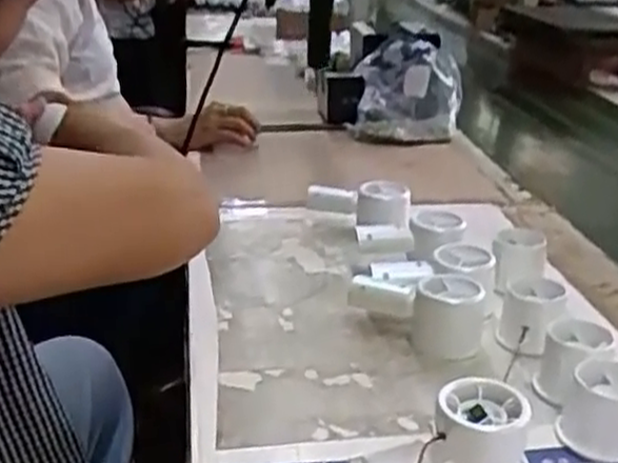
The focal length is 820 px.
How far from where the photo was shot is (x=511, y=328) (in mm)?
691

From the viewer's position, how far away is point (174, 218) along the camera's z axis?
551 mm

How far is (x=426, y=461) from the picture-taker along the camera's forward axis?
49.7 centimetres

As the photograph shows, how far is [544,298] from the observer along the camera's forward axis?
696 millimetres

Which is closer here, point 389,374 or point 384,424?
point 384,424

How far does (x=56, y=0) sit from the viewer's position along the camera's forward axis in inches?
41.11

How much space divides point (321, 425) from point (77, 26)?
2.499 feet

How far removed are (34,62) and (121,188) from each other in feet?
2.285

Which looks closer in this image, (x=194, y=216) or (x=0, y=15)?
(x=0, y=15)

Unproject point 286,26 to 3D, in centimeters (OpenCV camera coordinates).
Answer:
(-5.0, -46.7, 190.8)

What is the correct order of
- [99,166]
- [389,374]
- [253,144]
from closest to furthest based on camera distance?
[99,166], [389,374], [253,144]

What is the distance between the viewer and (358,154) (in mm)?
1259

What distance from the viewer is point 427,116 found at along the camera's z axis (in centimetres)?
132.0

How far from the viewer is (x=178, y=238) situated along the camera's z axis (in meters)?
0.553

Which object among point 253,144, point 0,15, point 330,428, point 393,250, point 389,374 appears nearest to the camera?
point 0,15

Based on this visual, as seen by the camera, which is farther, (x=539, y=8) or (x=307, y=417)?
(x=539, y=8)

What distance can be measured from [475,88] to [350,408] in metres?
2.148

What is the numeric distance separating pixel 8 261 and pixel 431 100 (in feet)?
3.095

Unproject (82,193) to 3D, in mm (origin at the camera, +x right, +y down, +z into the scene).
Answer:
(-137, -23, 504)

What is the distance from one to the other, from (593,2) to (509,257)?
1.584 meters

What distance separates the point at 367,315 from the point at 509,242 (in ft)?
0.605

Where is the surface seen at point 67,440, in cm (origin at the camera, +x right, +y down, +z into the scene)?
(-18.6, 16.2, 63.3)

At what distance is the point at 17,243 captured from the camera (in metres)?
0.469
